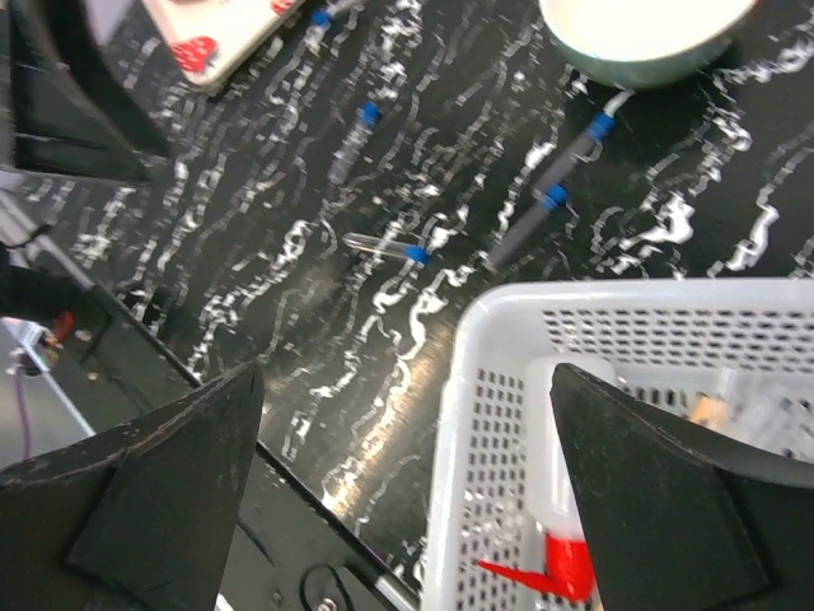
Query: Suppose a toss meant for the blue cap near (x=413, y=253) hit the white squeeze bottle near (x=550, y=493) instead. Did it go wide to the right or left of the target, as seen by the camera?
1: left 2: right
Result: 2
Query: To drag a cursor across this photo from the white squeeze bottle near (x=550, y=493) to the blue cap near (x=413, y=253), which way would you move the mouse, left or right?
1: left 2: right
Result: 1
